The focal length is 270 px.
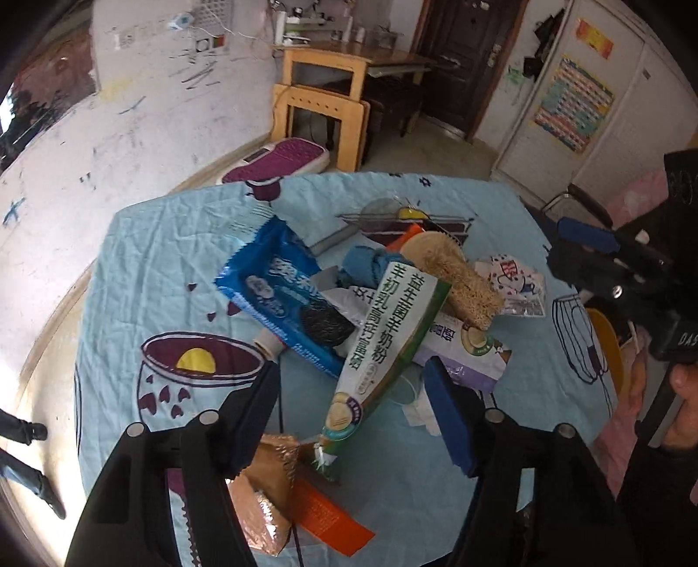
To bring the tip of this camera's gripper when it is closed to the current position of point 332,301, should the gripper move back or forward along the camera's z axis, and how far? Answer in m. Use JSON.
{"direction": "forward", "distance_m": 0.024}

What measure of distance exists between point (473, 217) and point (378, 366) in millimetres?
257

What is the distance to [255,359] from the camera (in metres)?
0.18

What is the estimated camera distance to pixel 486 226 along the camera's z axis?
0.978 feet

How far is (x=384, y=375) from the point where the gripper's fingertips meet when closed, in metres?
0.02

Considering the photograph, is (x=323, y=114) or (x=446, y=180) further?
(x=323, y=114)

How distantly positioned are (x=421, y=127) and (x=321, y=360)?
104.71 inches

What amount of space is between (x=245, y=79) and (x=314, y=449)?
5.571 ft

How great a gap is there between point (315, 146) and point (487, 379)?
1595mm

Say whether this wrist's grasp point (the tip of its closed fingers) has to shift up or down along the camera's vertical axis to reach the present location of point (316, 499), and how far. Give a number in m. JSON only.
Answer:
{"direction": "down", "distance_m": 0.079}

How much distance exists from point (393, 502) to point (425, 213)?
0.924ft

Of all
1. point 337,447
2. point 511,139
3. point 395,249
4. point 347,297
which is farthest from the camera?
point 511,139

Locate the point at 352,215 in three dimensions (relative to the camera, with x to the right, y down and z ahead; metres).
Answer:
(0.002, -0.083, 0.264)

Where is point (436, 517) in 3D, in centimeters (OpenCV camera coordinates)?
(6.1, 15.5, 13.4)

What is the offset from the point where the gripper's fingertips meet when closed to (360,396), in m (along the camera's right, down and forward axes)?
(0.005, 0.016, 0.000)

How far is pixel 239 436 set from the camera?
6.6 cm

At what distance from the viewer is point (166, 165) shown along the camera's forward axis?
101.5 centimetres

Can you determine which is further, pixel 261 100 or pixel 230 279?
pixel 261 100

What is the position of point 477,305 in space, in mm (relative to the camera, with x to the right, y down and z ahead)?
(86, 6, 166)

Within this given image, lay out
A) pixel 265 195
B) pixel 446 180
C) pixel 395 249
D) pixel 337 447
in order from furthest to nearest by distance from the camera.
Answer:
pixel 446 180, pixel 265 195, pixel 395 249, pixel 337 447

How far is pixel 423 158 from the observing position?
1.77 metres

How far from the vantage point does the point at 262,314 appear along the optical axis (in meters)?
0.15

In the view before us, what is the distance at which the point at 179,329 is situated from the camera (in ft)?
0.58

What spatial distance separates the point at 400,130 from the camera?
1.92 m

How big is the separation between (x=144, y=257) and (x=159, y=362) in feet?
0.37

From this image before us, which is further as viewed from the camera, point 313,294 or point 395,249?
point 395,249

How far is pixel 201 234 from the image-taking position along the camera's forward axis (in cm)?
22.5
